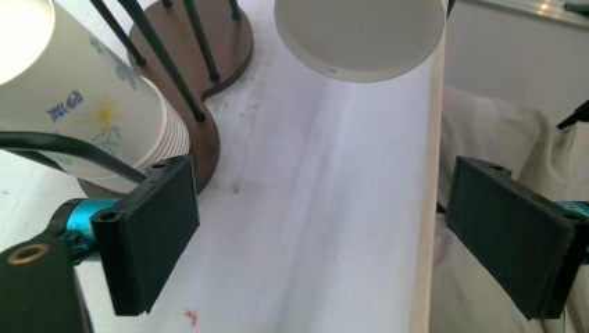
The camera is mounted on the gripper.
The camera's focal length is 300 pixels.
Could you estimate how far the spot at pixel (86, 232) is from the camera? In millimeters, please.
=> 70
What's the depth of the spot at pixel (385, 92) in this frame? In millimeters, please.
=> 258
What distance is the spot at pixel (209, 96) from the camera at? In millimeters, please.
=> 251
Give me the range from the camera to the spot at pixel (202, 250). In millimeters, please.
=> 215
Tell me the distance between the camera and the spot at pixel (168, 167). In millimeters, please.
=> 93
What distance is the spot at pixel (463, 39) from the camera at? In millimeters, please.
=> 1079
